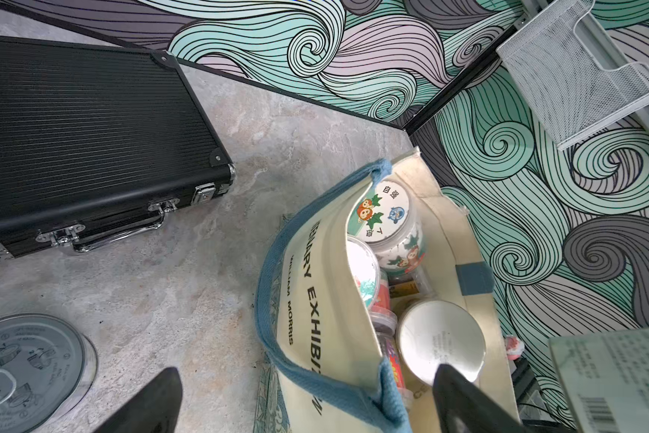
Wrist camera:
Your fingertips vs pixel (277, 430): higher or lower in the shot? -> In the shot, the fingertips appear higher than pixel (277, 430).
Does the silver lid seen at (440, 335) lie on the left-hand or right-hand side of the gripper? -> The answer is right.
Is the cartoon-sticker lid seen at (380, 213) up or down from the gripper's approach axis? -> You'd move down.
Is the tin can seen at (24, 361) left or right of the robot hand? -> For the tin can seen at (24, 361), it's left.
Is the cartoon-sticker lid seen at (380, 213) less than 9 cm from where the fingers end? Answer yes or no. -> No.
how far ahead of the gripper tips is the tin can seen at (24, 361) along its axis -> 5.4 cm more.
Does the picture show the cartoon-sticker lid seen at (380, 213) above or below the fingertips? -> The cartoon-sticker lid seen at (380, 213) appears above the fingertips in the picture.
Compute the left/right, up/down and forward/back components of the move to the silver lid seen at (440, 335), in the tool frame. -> Go 14.5 cm to the right, 13.2 cm down and 13.4 cm forward.
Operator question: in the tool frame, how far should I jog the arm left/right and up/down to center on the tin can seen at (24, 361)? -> The in-plane displacement from the gripper axis to the tin can seen at (24, 361) amounts to 19.3 cm to the left and 6.4 cm down.
